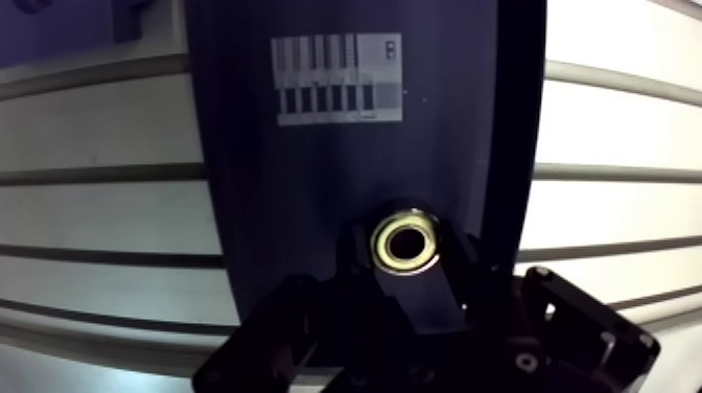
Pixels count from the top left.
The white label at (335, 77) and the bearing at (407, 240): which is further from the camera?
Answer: the bearing
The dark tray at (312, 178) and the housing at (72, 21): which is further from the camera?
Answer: the dark tray
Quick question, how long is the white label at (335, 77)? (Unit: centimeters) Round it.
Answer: 5cm
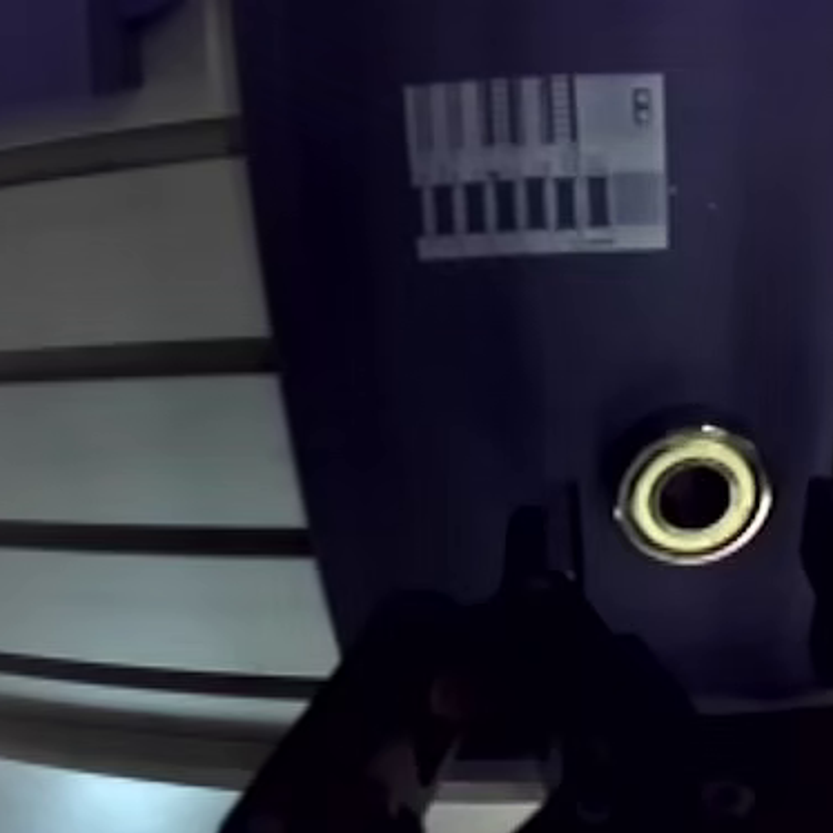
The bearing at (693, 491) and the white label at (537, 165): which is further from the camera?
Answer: the bearing
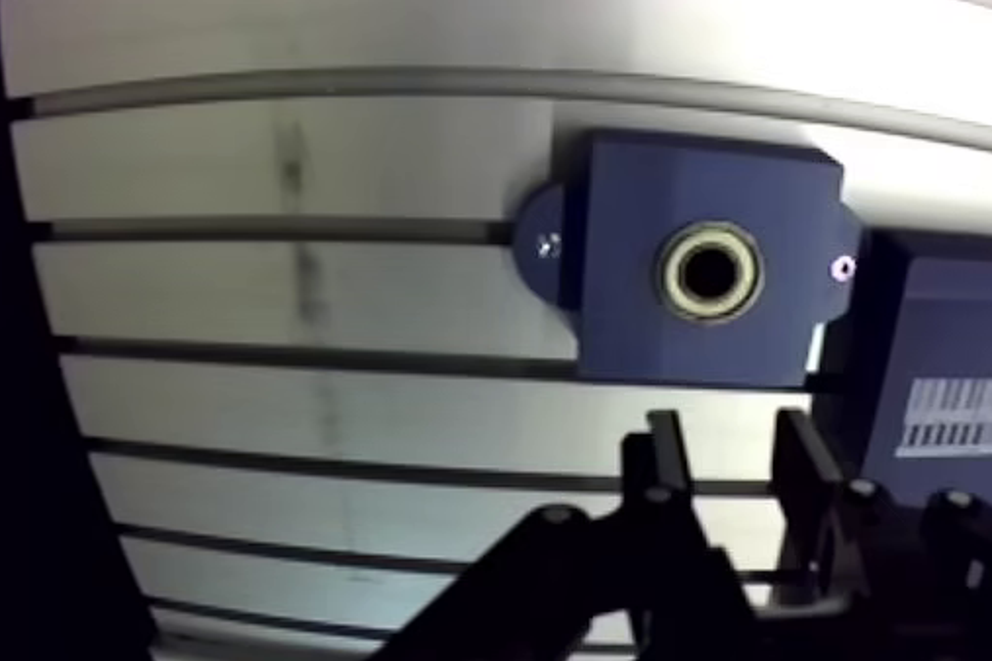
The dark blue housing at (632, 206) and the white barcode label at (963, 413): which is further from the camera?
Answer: the white barcode label
